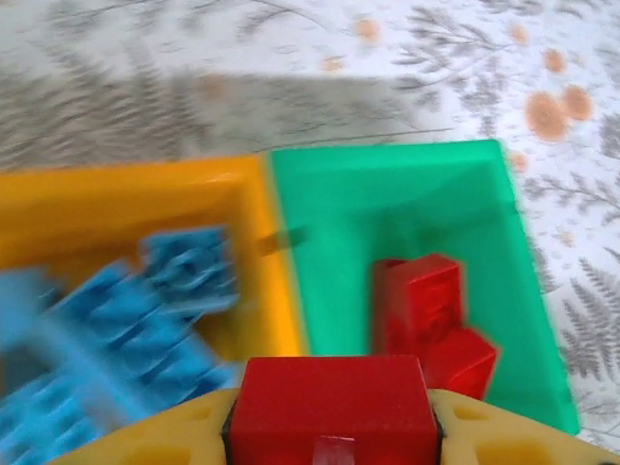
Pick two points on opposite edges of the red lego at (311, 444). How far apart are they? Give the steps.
Real span ≈ 3.3 cm
Edges: (225, 444), (440, 444)
Span in the image = 440 - 225 = 215 px
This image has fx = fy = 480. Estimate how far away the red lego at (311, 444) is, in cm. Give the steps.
Distance from the camera = focal length · real span / span in the image = 480 · 3.3 / 215 = 7.4 cm
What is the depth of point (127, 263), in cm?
20.4
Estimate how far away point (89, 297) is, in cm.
16.7
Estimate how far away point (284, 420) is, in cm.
7.4
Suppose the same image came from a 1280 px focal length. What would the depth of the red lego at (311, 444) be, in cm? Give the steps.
Distance from the camera = focal length · real span / span in the image = 1280 · 3.3 / 215 = 19.6 cm
